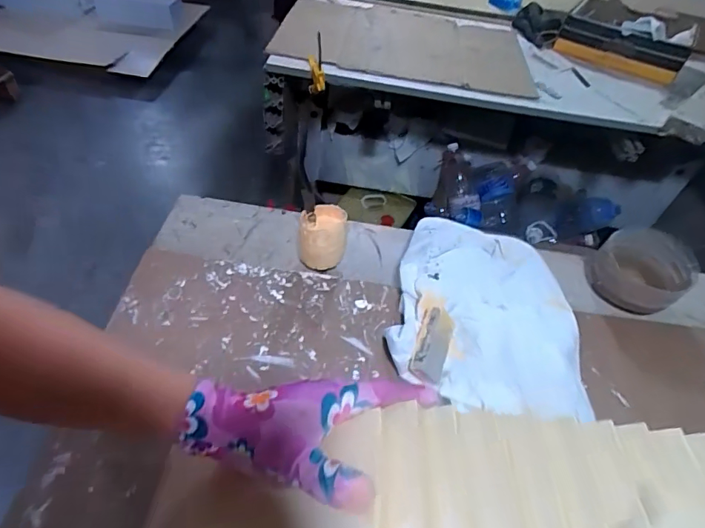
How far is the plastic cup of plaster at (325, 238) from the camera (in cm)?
55.0
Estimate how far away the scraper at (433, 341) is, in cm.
45.2
